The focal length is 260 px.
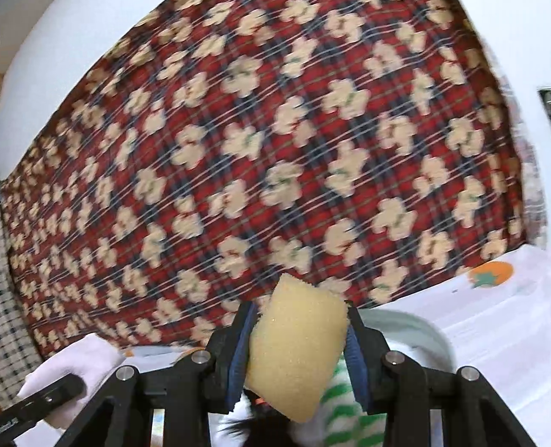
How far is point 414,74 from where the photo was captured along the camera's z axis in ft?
1.143

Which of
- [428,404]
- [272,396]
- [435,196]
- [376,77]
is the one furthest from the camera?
[435,196]

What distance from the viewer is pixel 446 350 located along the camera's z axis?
0.529 feet

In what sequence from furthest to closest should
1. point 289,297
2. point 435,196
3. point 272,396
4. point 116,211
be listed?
point 116,211 → point 435,196 → point 289,297 → point 272,396

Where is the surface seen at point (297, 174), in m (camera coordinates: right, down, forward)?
(0.034, -0.076, 0.399)

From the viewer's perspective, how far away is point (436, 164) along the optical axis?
0.368 metres

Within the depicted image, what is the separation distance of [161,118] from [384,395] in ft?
1.663

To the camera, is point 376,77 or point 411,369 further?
point 376,77

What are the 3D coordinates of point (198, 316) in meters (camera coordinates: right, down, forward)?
(-0.157, 0.183, 0.482)

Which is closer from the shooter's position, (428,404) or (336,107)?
(428,404)

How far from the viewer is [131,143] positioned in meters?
0.453

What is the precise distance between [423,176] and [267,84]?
0.302m

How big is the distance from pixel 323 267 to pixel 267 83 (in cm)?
32.7

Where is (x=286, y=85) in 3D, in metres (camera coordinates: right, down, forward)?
(0.015, -0.225, 0.381)

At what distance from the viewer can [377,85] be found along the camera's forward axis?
1.151 ft

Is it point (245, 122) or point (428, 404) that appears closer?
point (428, 404)

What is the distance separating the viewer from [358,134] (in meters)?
0.372

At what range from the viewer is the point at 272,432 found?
168mm

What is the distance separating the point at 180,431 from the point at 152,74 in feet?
1.969

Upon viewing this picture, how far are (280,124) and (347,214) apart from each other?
17.7 centimetres

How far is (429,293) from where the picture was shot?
380 millimetres

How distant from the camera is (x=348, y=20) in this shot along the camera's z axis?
0.336 metres

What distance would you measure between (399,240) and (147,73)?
610 mm
